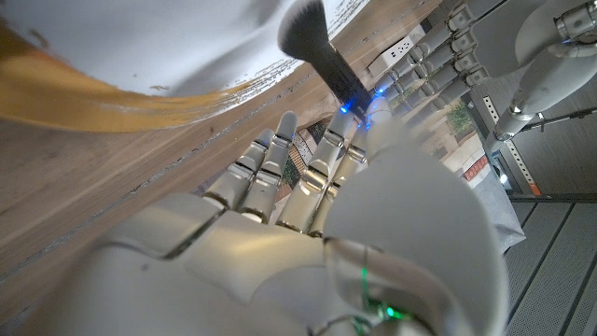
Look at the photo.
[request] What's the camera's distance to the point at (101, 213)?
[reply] 9.8 inches
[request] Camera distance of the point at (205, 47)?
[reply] 4.8 inches
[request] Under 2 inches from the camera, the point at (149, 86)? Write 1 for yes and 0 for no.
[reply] 0
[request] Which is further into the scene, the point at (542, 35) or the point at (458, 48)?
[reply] the point at (458, 48)
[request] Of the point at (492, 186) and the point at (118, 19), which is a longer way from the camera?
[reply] the point at (492, 186)
